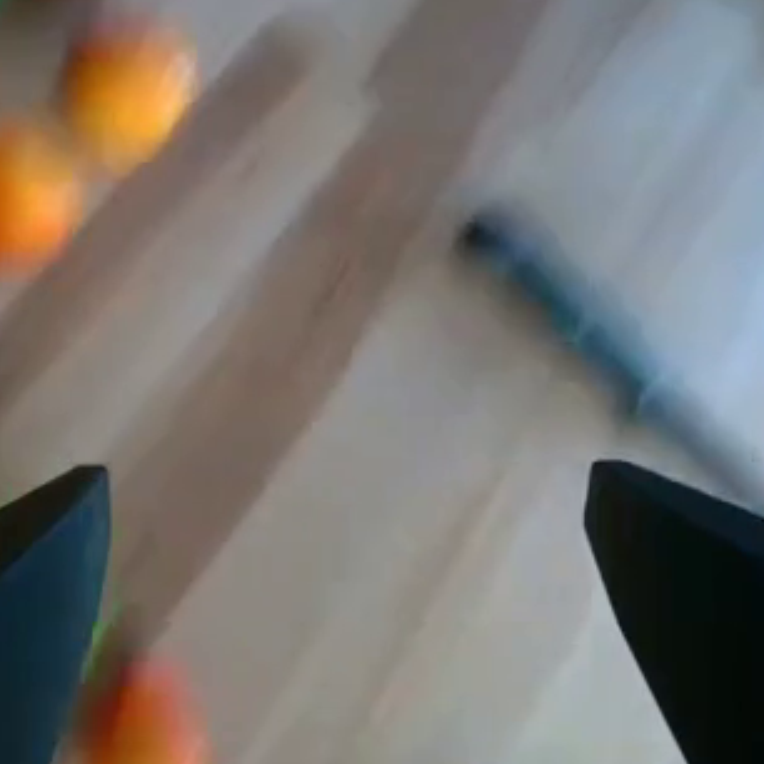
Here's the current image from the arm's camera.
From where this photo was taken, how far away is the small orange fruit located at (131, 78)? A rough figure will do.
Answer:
8 inches.
